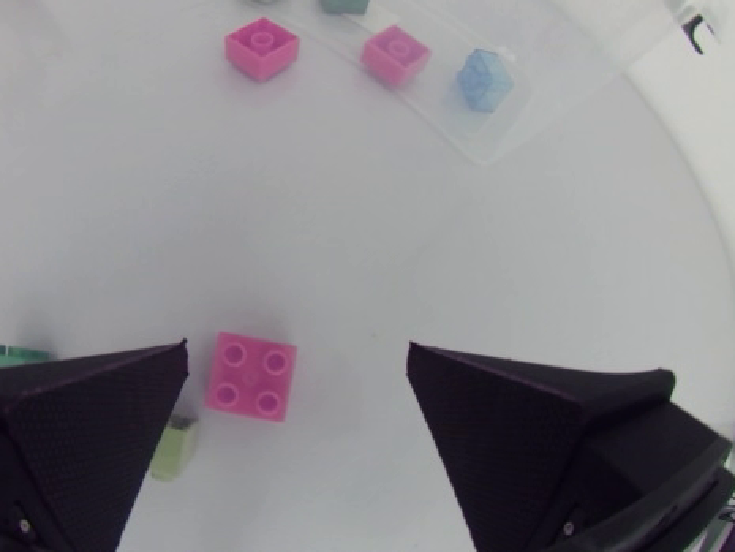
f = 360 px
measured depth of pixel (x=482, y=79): 207mm
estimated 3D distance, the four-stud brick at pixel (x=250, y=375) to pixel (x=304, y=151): 116mm
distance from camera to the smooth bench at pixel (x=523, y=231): 211mm
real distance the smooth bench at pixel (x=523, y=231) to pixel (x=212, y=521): 231mm
